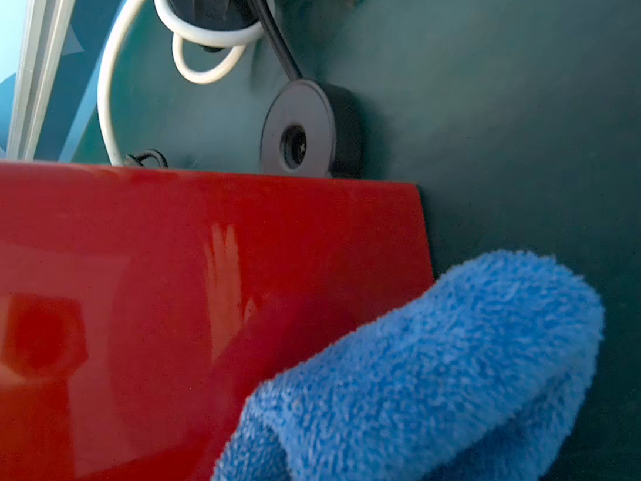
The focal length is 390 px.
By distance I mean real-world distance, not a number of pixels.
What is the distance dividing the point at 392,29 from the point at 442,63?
3.1cm

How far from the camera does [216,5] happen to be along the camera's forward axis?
212 mm

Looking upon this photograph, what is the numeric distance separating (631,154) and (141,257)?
13.0 centimetres

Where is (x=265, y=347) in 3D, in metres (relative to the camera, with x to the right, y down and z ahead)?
(-0.015, 0.027, 0.106)

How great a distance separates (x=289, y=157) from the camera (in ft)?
0.635

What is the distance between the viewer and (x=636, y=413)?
0.105 meters

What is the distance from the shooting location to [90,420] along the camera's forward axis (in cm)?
8.2

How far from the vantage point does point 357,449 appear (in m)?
0.070

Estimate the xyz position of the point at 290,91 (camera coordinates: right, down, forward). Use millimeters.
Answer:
(-14, -64, 189)

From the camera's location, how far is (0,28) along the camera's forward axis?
460 millimetres

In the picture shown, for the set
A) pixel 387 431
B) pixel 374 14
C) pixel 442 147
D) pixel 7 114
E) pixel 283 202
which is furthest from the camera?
pixel 7 114

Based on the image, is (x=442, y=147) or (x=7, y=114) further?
(x=7, y=114)

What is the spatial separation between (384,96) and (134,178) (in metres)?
0.113

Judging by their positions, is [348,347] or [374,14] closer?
[348,347]

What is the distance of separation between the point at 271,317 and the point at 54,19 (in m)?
0.435

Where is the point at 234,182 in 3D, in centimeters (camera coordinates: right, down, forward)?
(-2.4, -1.5, 11.0)

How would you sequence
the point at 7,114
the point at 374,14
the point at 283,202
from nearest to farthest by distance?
the point at 283,202
the point at 374,14
the point at 7,114

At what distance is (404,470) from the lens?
0.231 ft

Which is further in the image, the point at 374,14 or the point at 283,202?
the point at 374,14

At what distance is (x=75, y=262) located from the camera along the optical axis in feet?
0.283

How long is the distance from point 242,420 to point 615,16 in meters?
0.139

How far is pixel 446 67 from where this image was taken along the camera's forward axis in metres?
0.150
